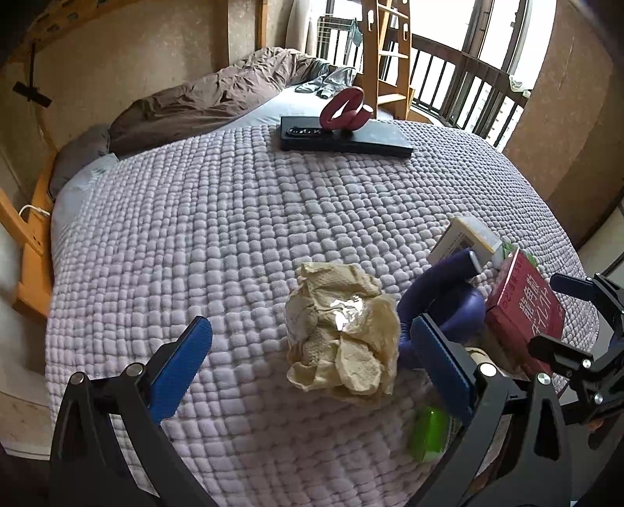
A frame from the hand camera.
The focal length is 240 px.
In this image, the depth of pixel (409, 316) is roughly 0.134 m.
Comparing pixel (271, 84) and pixel (328, 199), the smaller distance from the camera belongs to pixel (328, 199).
Seen from the camera, pixel (286, 89) lies at a depth of 1.351 m.
distance from pixel (182, 203) to pixel (271, 84) is roughly 1.547 m
